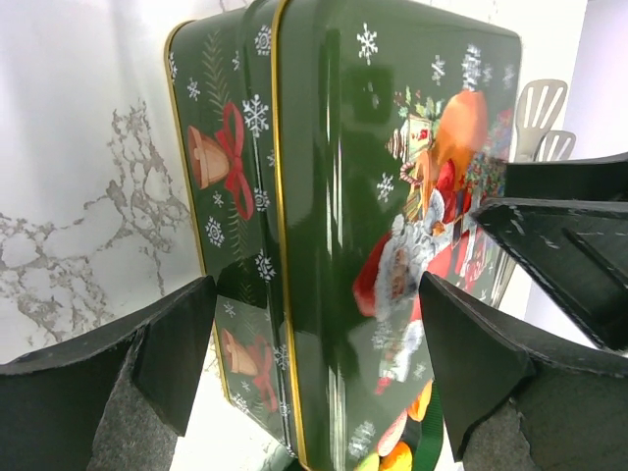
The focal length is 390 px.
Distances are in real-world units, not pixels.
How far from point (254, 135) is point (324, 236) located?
33 millimetres

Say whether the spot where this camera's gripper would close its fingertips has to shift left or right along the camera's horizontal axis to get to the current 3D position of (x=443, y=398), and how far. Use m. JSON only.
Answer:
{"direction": "right", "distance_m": 0.041}

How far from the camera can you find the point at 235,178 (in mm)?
115

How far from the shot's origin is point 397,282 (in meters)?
0.139

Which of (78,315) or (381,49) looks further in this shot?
(78,315)

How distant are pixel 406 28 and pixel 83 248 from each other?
0.394ft

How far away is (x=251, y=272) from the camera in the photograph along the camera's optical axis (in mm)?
125

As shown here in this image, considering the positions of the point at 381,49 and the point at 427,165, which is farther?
the point at 427,165

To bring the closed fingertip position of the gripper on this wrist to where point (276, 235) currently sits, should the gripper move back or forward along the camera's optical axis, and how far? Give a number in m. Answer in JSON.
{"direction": "back", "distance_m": 0.037}

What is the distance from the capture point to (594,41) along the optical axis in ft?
1.968

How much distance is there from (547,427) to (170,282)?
5.05 inches

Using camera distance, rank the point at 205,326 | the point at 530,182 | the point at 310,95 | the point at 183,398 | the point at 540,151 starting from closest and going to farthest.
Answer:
the point at 310,95
the point at 183,398
the point at 205,326
the point at 530,182
the point at 540,151

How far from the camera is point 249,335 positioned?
5.49 inches

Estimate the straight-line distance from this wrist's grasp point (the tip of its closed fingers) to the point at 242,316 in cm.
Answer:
3.0

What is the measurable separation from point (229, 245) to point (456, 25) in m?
0.111

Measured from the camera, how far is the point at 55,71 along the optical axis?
10.7cm

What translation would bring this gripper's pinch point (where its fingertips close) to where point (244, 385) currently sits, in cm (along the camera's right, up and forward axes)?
(-2.9, -4.2, 0.7)

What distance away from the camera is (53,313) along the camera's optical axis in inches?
4.72

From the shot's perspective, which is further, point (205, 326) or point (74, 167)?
point (205, 326)

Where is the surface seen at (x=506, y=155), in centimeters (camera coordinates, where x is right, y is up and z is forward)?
(10.4, 4.5, 21.3)

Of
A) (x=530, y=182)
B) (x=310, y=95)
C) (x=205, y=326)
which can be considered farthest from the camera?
(x=530, y=182)

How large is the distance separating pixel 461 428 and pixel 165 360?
0.272ft

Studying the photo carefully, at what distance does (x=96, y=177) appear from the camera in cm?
12.1

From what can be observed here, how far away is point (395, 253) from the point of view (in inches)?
5.22

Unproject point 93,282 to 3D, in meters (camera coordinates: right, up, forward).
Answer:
(-0.075, -0.015, 0.127)

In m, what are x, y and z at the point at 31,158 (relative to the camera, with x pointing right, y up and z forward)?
(-0.082, 0.022, 0.108)
